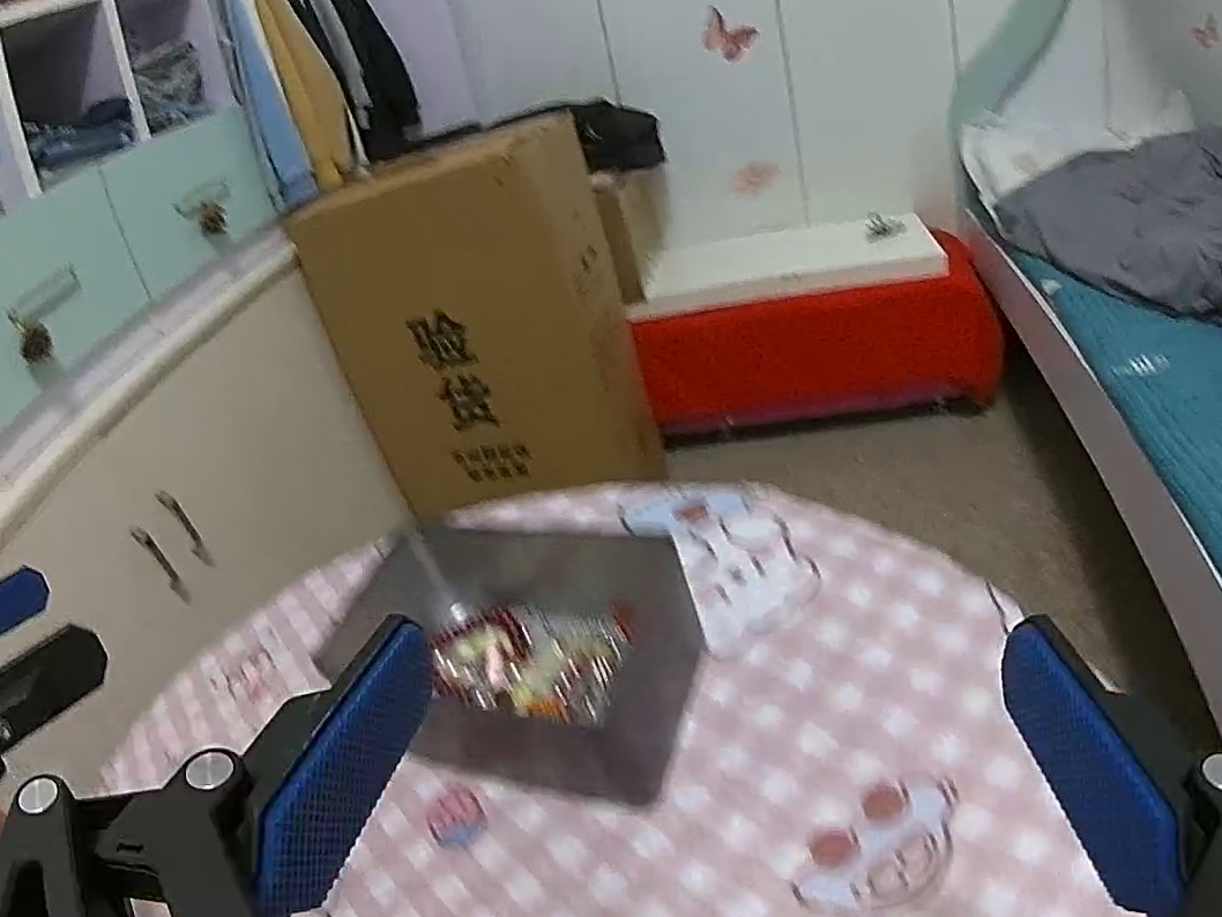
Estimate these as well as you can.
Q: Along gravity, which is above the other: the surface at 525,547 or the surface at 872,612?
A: the surface at 525,547
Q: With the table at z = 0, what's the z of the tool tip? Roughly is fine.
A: approximately 157 mm
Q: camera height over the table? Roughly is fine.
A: approximately 259 mm
